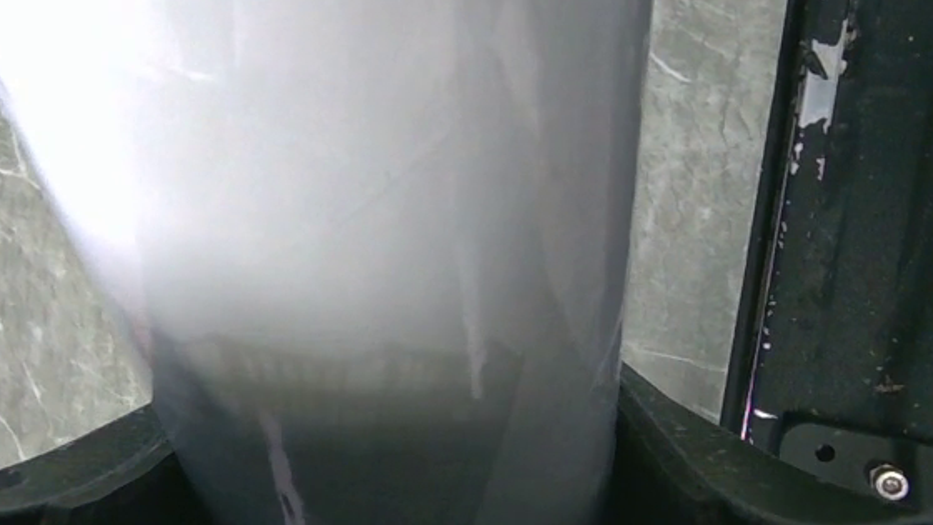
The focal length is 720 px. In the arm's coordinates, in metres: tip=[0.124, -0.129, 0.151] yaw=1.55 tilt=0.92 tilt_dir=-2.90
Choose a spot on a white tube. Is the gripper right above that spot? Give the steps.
White tube: pixel (395, 199)
Going straight down, the gripper lands at: (570, 310)
Offset right in the image ≈ 0.029 m (measured parallel to the ground, though from here the point appears left of the landing spot)
Offset up in the image ≈ 0.025 m
Image right, in the arm's axes = (cos(yaw), sin(yaw)) = (cos(1.55), sin(1.55)) = (0.021, 1.000)
Image up, in the arm's axes = (-sin(yaw), cos(yaw)) = (-1.000, 0.021)
Move = offset right × image right + offset up × image up = 0.029 × (0.021, 1.000) + 0.025 × (-1.000, 0.021) = (-0.024, 0.030) m
Goal = tip + move = (0.124, -0.129) + (-0.024, 0.030) = (0.100, -0.099) m
Length of the move = √((-0.024)² + 0.030²) = 0.038 m
Lined up (within 0.02 m)? 0.038 ≥ 0.02, so no
